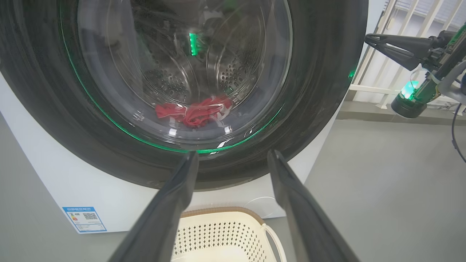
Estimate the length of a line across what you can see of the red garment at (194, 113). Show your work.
Physical span ≈ 4.9 cm
Edge pixels: (193, 103), (196, 126)
Span in the image = sqrt((196 - 193)^2 + (126 - 103)^2) = 23 px
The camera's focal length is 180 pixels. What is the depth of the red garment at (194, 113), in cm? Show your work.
Depth = focal length * physical span / span in the image = 180 * 4.9 / 23 = 38.3 cm
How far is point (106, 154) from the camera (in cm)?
27.8
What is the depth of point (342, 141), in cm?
98.6
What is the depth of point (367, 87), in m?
1.367
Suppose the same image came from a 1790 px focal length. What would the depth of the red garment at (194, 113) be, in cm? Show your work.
Depth = focal length * physical span / span in the image = 1790 * 4.9 / 23 = 381.3 cm
